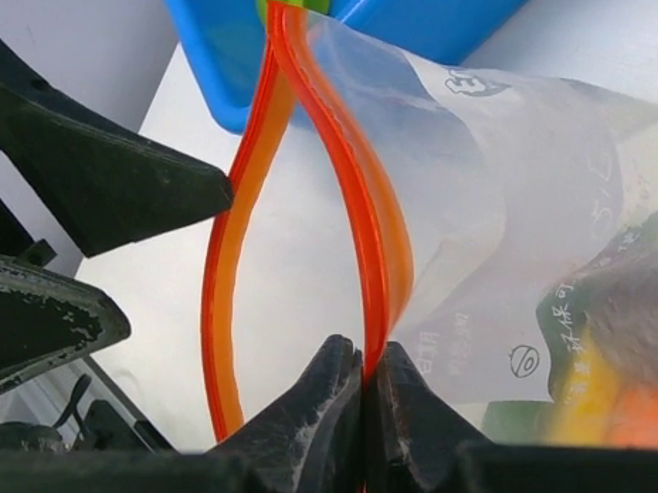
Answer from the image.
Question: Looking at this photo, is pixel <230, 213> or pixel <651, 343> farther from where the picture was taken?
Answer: Pixel <651, 343>

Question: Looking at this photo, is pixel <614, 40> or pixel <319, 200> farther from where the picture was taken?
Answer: Pixel <319, 200>

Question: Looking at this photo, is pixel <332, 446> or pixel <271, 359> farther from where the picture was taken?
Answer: Pixel <271, 359>

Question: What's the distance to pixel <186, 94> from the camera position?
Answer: 65.4 cm

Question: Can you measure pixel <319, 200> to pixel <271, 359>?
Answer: 13.3 cm

